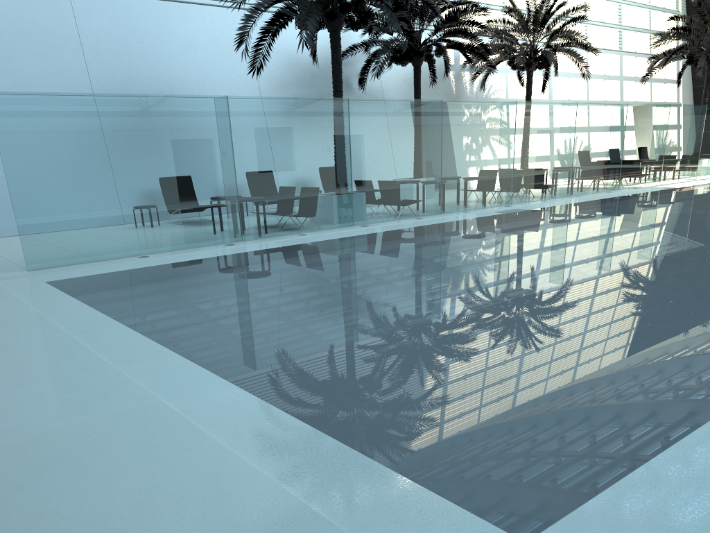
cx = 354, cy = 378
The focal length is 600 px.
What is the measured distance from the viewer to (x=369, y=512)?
293 centimetres

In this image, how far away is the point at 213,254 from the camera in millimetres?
10887

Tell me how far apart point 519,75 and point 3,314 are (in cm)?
2318

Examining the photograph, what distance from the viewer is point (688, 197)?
1725 cm

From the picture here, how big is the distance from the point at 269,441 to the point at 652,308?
15.0ft

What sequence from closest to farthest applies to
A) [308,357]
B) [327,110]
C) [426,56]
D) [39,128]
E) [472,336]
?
[308,357] < [472,336] < [39,128] < [327,110] < [426,56]

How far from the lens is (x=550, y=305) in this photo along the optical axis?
654cm

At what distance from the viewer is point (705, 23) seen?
23493 mm

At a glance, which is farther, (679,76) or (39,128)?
(679,76)

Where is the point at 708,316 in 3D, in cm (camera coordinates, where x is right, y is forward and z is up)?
(345, 589, 61)

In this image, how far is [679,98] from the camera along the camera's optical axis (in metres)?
34.2

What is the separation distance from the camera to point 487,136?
1566cm

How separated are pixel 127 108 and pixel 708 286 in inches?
361

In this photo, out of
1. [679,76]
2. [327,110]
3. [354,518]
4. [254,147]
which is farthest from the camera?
[679,76]

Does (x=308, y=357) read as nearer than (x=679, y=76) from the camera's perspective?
Yes

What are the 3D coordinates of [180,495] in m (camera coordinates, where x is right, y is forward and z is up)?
(-0.89, 3.10, -0.59)

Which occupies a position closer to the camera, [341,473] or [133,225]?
[341,473]

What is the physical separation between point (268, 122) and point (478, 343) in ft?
27.5

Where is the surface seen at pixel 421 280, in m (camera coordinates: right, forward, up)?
(0.88, 8.04, 1.31)

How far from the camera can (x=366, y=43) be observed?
19.2 meters

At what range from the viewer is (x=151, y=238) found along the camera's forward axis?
10.9 metres

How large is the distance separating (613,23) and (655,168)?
44.0ft

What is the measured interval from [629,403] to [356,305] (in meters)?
3.54
